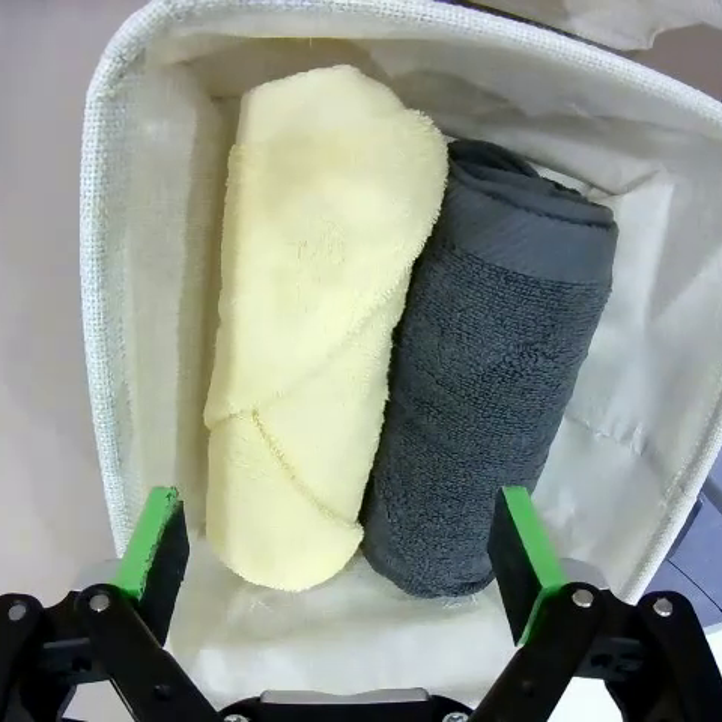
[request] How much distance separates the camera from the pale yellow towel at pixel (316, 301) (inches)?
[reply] Approximately 7.3 inches
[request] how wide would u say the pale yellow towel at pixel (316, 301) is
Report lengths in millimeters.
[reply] Approximately 66 millimeters
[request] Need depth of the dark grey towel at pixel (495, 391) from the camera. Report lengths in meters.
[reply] Approximately 0.202 meters
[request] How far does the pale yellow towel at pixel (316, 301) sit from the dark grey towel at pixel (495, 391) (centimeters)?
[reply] Approximately 7.6 centimeters
